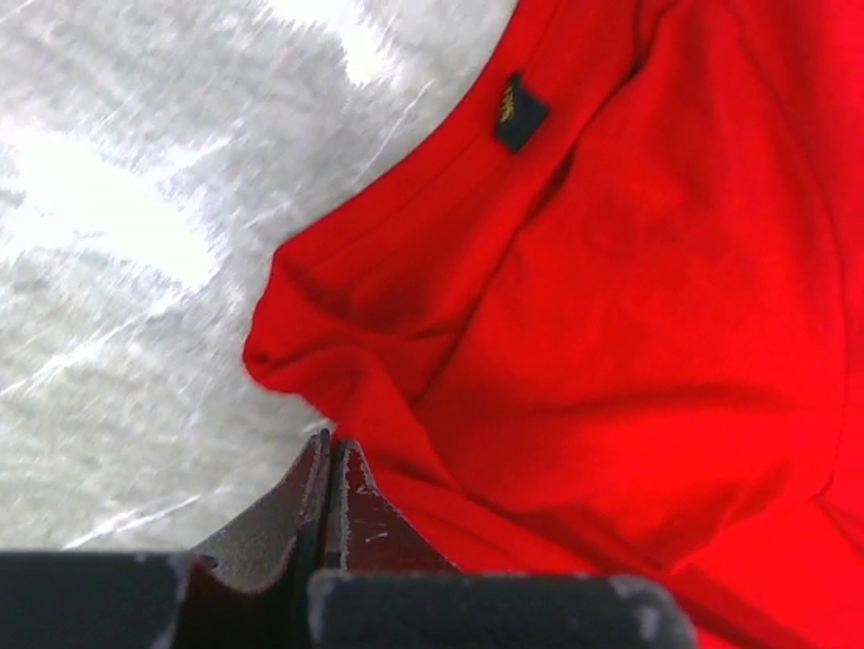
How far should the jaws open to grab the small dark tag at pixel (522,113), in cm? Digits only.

1.3

